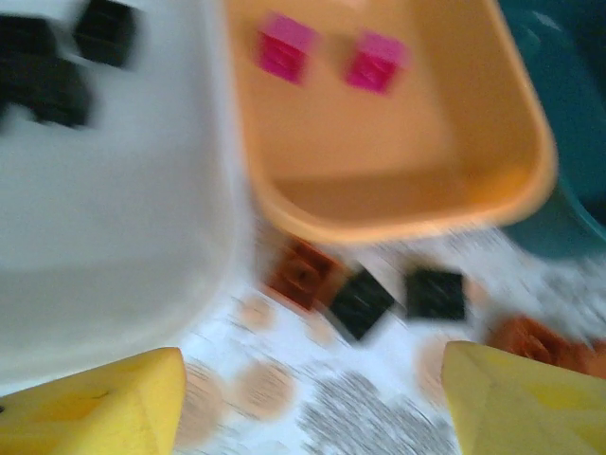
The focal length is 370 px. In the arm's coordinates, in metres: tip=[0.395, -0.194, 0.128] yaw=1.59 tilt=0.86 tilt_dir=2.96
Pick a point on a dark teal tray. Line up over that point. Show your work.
Dark teal tray: at (559, 33)
Going straight down, the gripper lands at: (266, 370)
Error right in the image ≈ 0.249 m
Error up in the image ≈ 0.278 m
Image right, in the arm's axes = (cos(yaw), sin(yaw)) = (cos(1.59), sin(1.59)) = (-0.019, 1.000)
Image up, in the arm's axes = (-sin(yaw), cos(yaw)) = (-1.000, -0.019)
Move = error right · image right + error up · image up = 0.249 · (-0.019, 1.000) + 0.278 · (-1.000, -0.019) = (-0.283, 0.244) m
New position = tip + move = (0.395, -0.194) + (-0.283, 0.244) = (0.112, 0.050) m
Distance to move = √((-0.283)² + 0.244²) = 0.374 m
Lined up to begin with (within 0.02 m)? 0.374 ≥ 0.02, so no
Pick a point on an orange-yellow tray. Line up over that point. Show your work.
Orange-yellow tray: at (352, 165)
Going straight down, the gripper lands at: (266, 370)
Error right in the image ≈ 0.050 m
Error up in the image ≈ 0.124 m
Image right, in the arm's axes = (cos(yaw), sin(yaw)) = (cos(1.59), sin(1.59)) = (-0.019, 1.000)
Image up, in the arm's axes = (-sin(yaw), cos(yaw)) = (-1.000, -0.019)
Move = error right · image right + error up · image up = 0.050 · (-0.019, 1.000) + 0.124 · (-1.000, -0.019) = (-0.125, 0.048) m
New position = tip + move = (0.395, -0.194) + (-0.125, 0.048) = (0.270, -0.146) m
Distance to move = √((-0.125)² + 0.048²) = 0.134 m
Lined up to begin with (within 0.02 m)? 0.134 ≥ 0.02, so no
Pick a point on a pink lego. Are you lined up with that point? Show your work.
Pink lego: at (287, 42)
Going straight down, the gripper lands at: (266, 370)
Error right in the image ≈ 0.002 m
Error up in the image ≈ 0.185 m
Image right, in the arm's axes = (cos(yaw), sin(yaw)) = (cos(1.59), sin(1.59)) = (-0.019, 1.000)
Image up, in the arm's axes = (-sin(yaw), cos(yaw)) = (-1.000, -0.019)
Move = error right · image right + error up · image up = 0.002 · (-0.019, 1.000) + 0.185 · (-1.000, -0.019) = (-0.185, -0.002) m
New position = tip + move = (0.395, -0.194) + (-0.185, -0.002) = (0.210, -0.196) m
Distance to move = √((-0.185)² + (-0.002)²) = 0.185 m
Lined up (within 0.02 m)? 0.185 ≥ 0.02, so no
